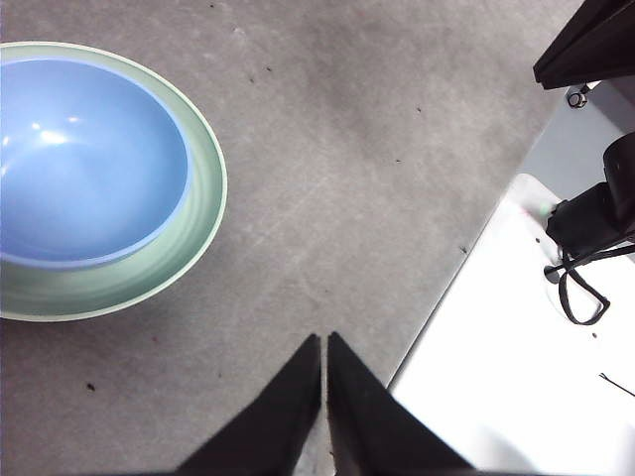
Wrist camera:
i need the depth for the point at x=244, y=47 -> 41.5 centimeters
distance camera the point at x=358, y=135 -> 43.0 centimeters
How far is the point at x=548, y=211 away from the point at x=111, y=454? -> 46.2 centimeters
Please report the distance between the lens and the point at x=570, y=38. -> 25.8 centimeters
Estimate depth: the point at x=306, y=76. -> 43.1 centimeters
Give me the range from the camera to the point at x=548, y=211. -> 49.6 centimeters
Answer this for the image: the point at x=279, y=316 closer to the camera than the point at x=111, y=454? -> No
